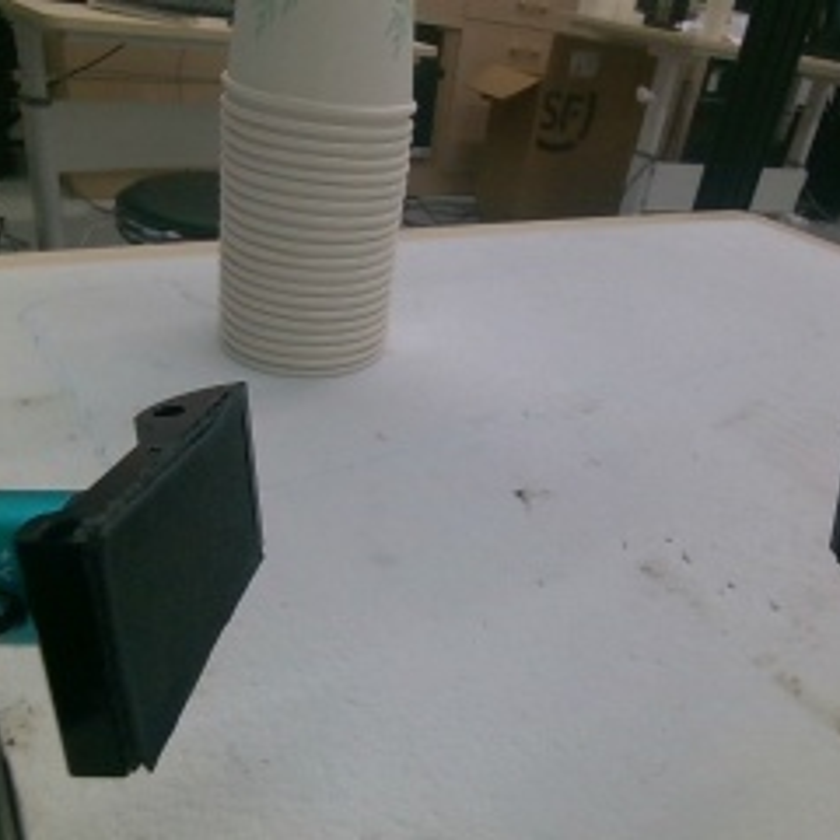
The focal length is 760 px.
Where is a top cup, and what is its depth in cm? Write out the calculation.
Pixel: (323, 50)
Opposite edges: (229, 54), (411, 54)
Apparent span = 411 - 229 = 182 px
Physical span ≈ 6.3 cm
Distance = focal length · physical span / apparent span = 760 · 6.3 / 182 = 26.3 cm
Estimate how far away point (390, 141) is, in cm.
28.0
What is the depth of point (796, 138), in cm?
264.8
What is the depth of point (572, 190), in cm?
269.7
